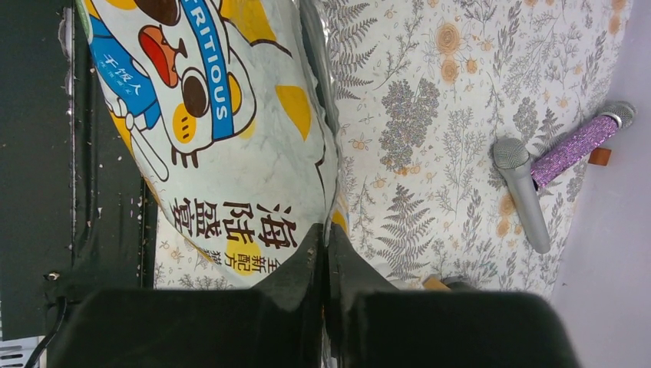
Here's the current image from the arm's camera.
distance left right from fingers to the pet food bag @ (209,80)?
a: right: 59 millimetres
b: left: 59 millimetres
b
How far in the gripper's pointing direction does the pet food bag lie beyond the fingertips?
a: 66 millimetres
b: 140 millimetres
a
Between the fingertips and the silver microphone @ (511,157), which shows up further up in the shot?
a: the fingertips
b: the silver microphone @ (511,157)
b
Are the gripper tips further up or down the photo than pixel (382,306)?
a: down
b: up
b
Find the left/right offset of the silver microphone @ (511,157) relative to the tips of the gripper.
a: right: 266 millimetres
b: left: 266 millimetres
a
